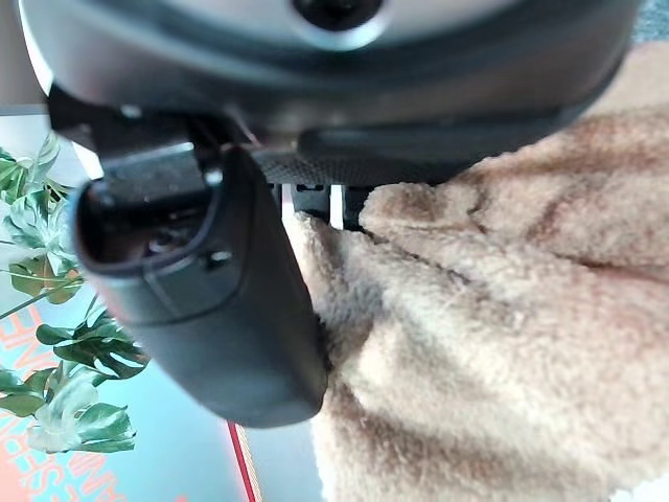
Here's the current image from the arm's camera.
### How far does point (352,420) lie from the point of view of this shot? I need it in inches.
3.4 inches

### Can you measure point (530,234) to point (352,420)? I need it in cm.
7.1 centimetres

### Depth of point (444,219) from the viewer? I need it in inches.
3.3 inches

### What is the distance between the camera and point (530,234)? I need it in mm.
86 millimetres

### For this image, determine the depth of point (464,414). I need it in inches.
3.3 inches

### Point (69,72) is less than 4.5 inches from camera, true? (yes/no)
yes

